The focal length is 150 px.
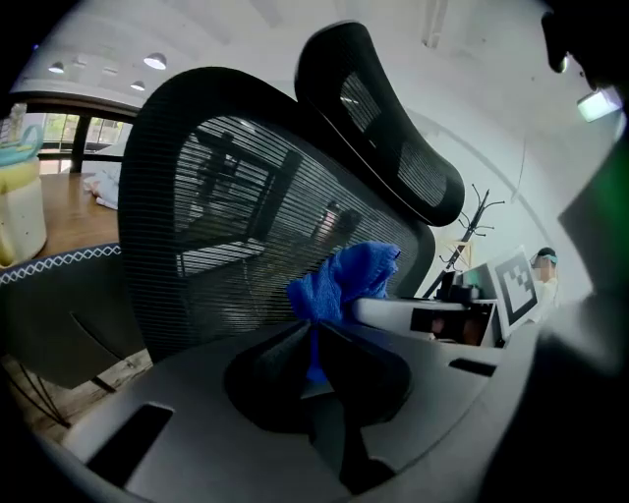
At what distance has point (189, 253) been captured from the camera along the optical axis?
104 millimetres

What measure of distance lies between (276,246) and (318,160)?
0.098 meters

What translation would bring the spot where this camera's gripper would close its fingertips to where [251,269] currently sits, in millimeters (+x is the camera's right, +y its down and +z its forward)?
(-68, -33, 28)

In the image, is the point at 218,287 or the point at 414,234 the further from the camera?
the point at 414,234

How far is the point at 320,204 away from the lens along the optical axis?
15.8 centimetres

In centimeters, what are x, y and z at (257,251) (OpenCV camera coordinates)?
(-5.3, 0.2, 13.8)

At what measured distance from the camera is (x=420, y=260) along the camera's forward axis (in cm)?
32.5

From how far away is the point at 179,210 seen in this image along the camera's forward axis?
0.091 m

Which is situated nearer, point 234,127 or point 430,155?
point 234,127

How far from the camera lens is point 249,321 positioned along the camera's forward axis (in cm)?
15.3

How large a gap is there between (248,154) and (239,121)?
0.099 feet

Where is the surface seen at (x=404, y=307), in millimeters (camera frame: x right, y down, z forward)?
(77, 50, 109)

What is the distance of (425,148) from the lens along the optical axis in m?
0.203

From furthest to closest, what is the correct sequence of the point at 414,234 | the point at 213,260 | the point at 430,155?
the point at 414,234 > the point at 430,155 > the point at 213,260

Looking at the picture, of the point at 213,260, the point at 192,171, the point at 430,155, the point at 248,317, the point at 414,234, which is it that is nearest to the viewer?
the point at 192,171

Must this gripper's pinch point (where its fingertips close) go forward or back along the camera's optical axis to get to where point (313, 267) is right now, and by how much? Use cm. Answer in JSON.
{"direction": "forward", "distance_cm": 6.9}

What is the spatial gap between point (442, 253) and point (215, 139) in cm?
155.9

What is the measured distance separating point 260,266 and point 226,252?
3.6 cm

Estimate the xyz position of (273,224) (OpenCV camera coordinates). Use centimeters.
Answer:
(-3.8, -2.3, 13.9)

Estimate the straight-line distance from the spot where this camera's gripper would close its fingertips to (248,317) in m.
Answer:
0.094

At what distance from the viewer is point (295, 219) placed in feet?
0.488

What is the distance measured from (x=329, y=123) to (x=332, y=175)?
0.054 metres

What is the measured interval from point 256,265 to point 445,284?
0.726 feet

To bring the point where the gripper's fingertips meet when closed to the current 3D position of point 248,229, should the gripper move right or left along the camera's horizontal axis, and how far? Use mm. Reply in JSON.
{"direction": "left", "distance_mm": 66}

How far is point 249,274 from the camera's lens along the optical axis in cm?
13.9

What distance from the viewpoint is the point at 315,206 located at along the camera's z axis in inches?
6.15

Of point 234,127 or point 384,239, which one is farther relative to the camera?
point 384,239
